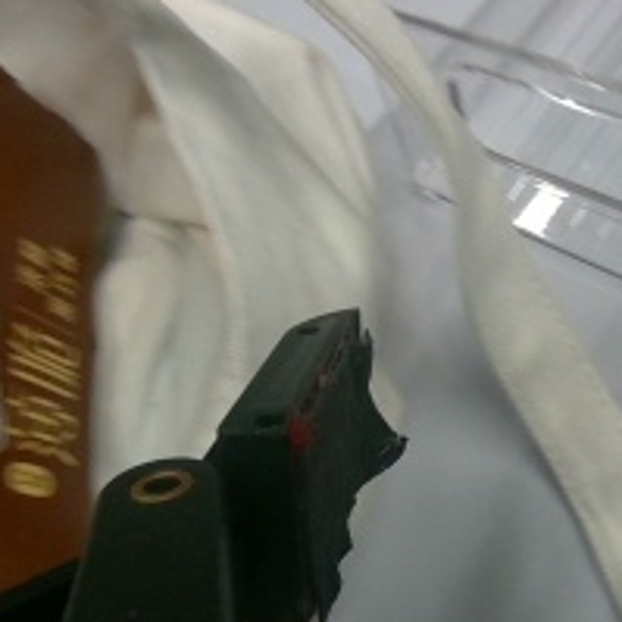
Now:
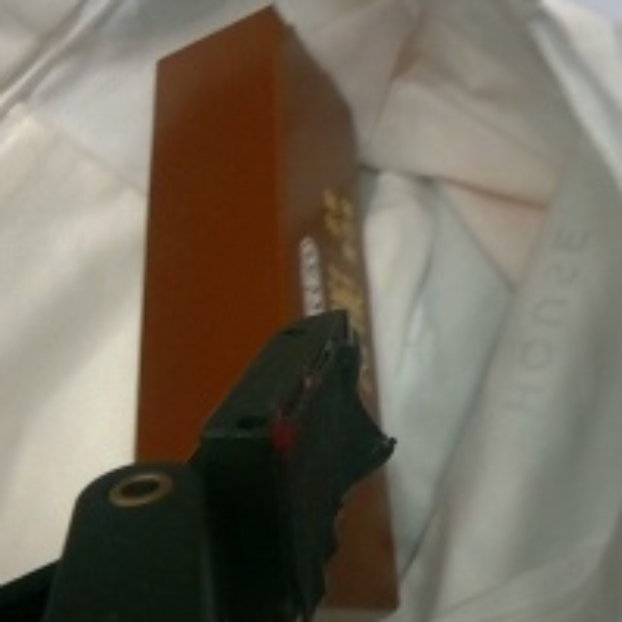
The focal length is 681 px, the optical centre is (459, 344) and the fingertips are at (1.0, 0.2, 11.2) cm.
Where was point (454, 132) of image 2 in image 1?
[191, 172]
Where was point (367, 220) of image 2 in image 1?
[109, 270]
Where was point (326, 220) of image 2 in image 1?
[22, 273]
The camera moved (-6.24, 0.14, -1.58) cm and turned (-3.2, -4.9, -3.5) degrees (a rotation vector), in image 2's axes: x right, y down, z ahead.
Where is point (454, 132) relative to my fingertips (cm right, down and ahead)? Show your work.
Match in image 1: (191, 172)
Lens distortion: small
With the camera's turn undone = (191, 172) rotated by (3.2, 4.9, 3.5) degrees = (264, 122)
Shift in x = 264 - 454 = -190 px
Pixels from centre = 264 - 459 = -195 px
Depth = (focal length · move right - pixels from centre · move ahead) / shift = (681 · (-6.24) - (-195) · (-1.58)) / (-190) = (-4249.44 - 308.1) / (-190) = -4557.54 / (-190) = 24.0 cm
Right of the camera = (x - centre x) · depth / focal length = (454 - 459) · 24.0 / 681 = -0.2 cm
Down from the camera = (y - centre y) · depth / focal length = (132 - 344) · 24.0 / 681 = -7.5 cm
From the fingertips = (right, down, depth) - fingertips = (-0.2, -7.5, 24.0) - (1.0, 0.2, 11.2) = (-1.2, -7.7, 12.8) cm
Would the fingertips close on that exact spot? no
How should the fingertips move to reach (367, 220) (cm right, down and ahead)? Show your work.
Match in image 1: (109, 270)
Lens distortion: small
With the camera's turn undone = (109, 270) rotated by (3.2, 4.9, 3.5) degrees = (183, 216)
Shift in x = 183 - 367 = -184 px
Pixels from centre = 183 - 459 = -276 px
Depth = (focal length · move right - pixels from centre · move ahead) / shift = (681 · (-6.24) - (-276) · (-1.58)) / (-184) = (-4249.44 - 436.08) / (-184) = -4685.52 / (-184) = 25.5 cm
Right of the camera = (x - centre x) · depth / focal length = (367 - 459) · 25.5 / 681 = -3.4 cm
Down from the camera = (y - centre y) · depth / focal length = (220 - 344) · 25.5 / 681 = -4.6 cm
From the fingertips = (right, down, depth) - fingertips = (-3.4, -4.6, 25.5) - (1.0, 0.2, 11.2) = (-4.4, -4.8, 14.3) cm
Would the fingertips close on that exact spot? no
